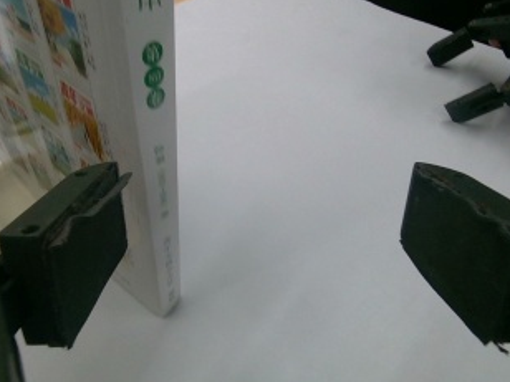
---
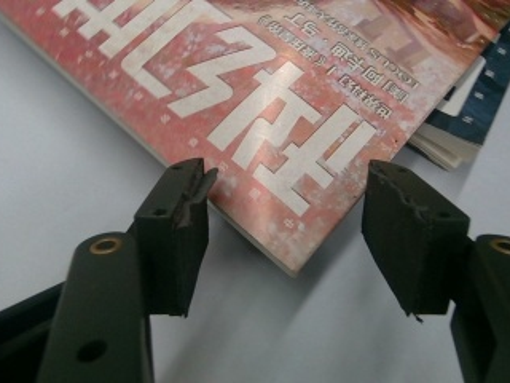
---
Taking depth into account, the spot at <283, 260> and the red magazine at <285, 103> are 0.048 m apart.
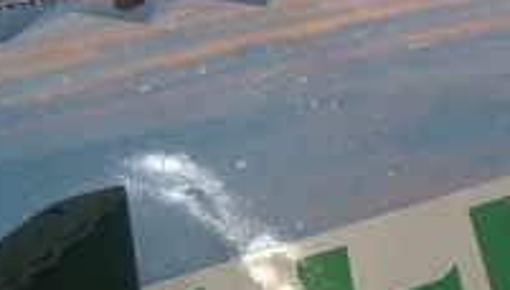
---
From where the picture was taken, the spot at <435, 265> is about 0.093 m away.
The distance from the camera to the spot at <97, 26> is 0.146 m.
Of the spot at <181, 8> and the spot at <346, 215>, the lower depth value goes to the spot at <346, 215>.
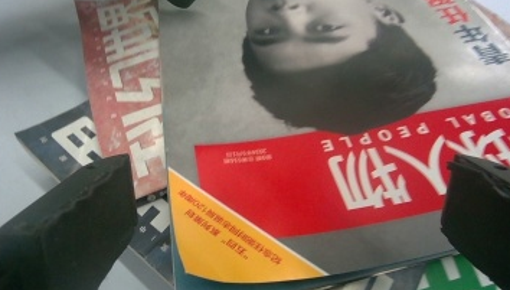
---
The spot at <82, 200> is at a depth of 0.064 m.
